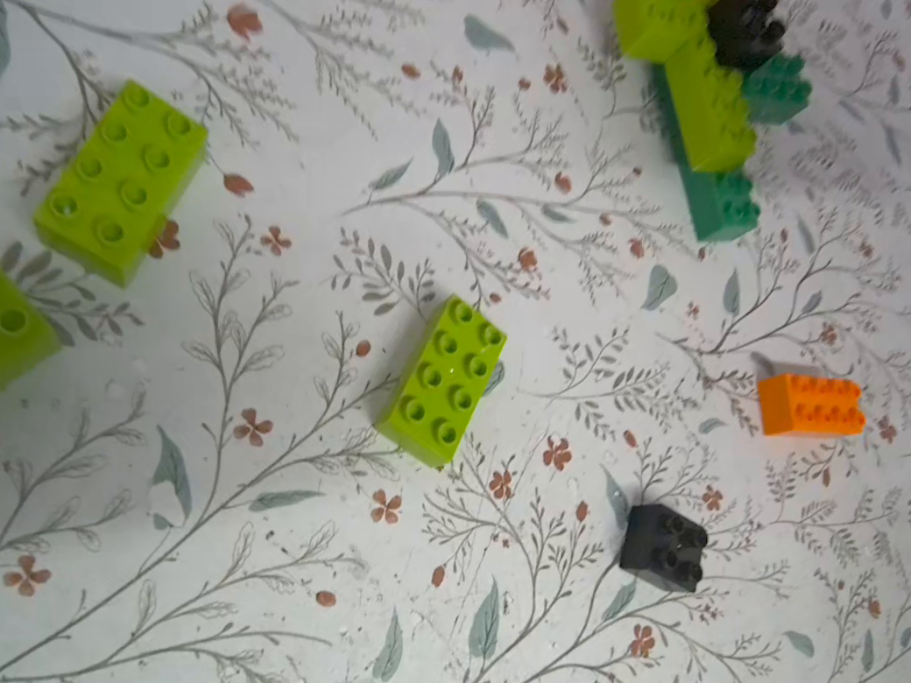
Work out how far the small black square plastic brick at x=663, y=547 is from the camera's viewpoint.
Depth: 28.3 cm.
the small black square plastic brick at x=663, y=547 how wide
Just about 3.7 cm.
